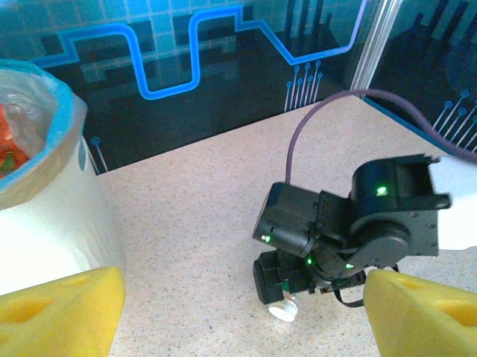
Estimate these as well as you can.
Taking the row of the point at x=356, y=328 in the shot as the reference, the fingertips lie above it.
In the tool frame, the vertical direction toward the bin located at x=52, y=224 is down.
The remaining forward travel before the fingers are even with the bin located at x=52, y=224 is 157 millimeters.
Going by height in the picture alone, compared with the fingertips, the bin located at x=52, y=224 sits higher.
